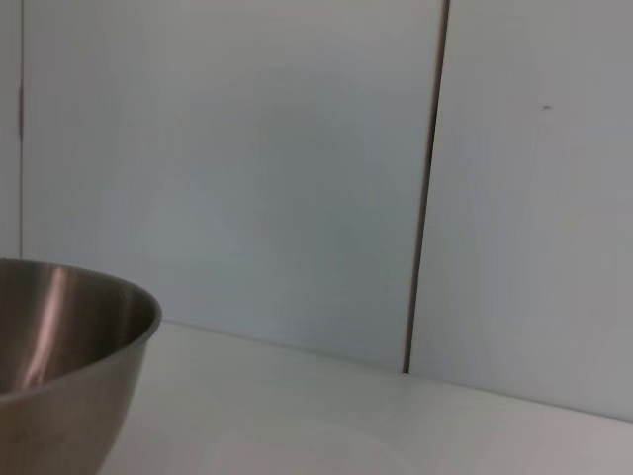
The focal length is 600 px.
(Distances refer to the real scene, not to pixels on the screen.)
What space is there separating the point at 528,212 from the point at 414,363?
144 millimetres

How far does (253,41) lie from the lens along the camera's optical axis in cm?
47.2

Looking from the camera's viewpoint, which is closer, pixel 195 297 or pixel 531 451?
pixel 531 451

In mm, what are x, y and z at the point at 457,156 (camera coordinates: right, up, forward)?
(96, 58, 427)

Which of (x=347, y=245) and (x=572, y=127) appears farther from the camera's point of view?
(x=347, y=245)

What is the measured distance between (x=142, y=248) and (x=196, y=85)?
155 millimetres

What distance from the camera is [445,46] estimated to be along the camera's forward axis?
0.418 metres

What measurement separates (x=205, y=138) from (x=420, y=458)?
0.997 ft

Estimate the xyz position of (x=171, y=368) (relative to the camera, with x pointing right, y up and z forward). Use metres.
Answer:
(-0.113, -0.097, 0.448)

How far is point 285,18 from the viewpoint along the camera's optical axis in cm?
45.9

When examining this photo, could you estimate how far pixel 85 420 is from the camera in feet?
0.670

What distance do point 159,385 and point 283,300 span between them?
12.5 cm

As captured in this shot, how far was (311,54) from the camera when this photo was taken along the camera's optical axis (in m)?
0.456

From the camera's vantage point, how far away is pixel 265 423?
1.231 ft

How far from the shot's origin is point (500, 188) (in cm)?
42.0

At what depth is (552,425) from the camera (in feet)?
1.342

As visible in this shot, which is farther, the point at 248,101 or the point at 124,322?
the point at 248,101

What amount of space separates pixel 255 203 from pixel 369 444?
0.219 metres

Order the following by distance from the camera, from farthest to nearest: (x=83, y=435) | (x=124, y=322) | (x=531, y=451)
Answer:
1. (x=531, y=451)
2. (x=124, y=322)
3. (x=83, y=435)

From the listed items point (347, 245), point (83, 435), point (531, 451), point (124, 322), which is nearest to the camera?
point (83, 435)

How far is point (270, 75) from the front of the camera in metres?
0.471

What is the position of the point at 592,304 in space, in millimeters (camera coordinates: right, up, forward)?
(184, -45, 412)

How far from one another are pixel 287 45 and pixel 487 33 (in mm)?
149
